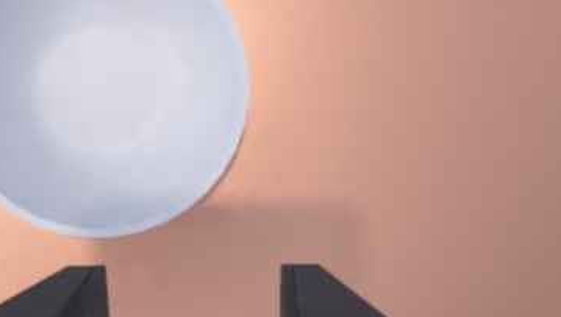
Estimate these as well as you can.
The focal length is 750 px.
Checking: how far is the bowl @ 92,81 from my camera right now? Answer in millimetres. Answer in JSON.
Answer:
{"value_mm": 272}
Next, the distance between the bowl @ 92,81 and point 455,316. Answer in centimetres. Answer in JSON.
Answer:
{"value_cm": 17.2}
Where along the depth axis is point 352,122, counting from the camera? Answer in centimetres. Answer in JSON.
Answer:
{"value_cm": 29.6}
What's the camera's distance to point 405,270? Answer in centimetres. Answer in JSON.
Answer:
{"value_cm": 30.3}
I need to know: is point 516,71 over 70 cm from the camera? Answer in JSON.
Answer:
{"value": false}
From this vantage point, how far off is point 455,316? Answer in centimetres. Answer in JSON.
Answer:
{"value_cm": 30.8}
